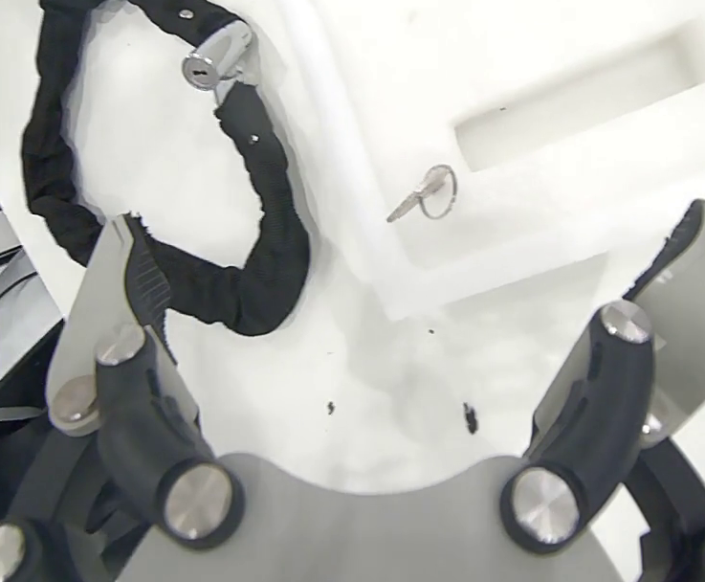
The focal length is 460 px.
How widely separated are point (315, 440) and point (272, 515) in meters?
0.209

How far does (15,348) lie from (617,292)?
0.729 meters

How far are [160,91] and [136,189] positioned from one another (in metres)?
0.060

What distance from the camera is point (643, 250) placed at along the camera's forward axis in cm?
19.0

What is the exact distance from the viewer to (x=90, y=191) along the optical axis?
0.290 metres

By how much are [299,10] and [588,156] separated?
0.451 feet

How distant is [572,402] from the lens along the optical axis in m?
0.080

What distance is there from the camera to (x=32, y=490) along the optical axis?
87mm

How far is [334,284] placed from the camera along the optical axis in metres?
0.247

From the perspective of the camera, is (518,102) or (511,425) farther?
(511,425)

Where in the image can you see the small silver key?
(423, 196)

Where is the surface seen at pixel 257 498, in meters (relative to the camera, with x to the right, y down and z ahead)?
(-0.013, 0.027, 0.069)

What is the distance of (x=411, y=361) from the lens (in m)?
0.242

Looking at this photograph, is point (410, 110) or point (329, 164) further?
point (329, 164)

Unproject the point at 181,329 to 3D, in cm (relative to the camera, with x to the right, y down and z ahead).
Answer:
(-10.2, 2.2, 28.6)

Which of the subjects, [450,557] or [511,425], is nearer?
[450,557]

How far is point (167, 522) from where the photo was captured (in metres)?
0.064

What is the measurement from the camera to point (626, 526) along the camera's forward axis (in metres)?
0.221
